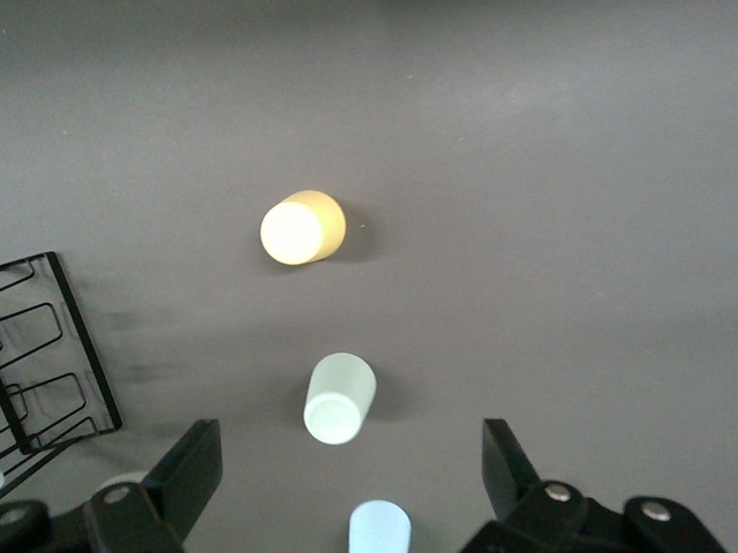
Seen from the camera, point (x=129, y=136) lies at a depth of forty-seven centimetres.
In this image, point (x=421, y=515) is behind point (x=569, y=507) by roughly forty-five centimetres.
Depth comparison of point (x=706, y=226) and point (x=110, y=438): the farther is point (x=110, y=438).
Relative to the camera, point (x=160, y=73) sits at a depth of forty-six centimetres.
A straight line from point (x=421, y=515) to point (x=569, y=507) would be fifty-two centimetres long.
